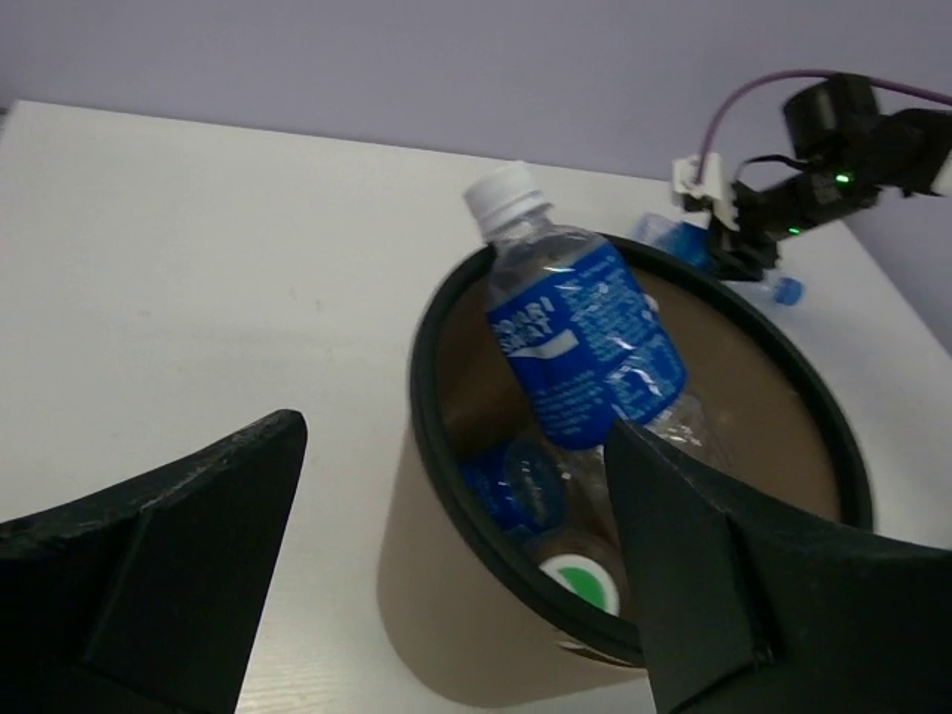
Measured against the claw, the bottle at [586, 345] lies right.
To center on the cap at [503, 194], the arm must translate right.
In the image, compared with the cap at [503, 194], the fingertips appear lower.
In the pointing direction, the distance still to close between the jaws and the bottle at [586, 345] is 6.2cm.
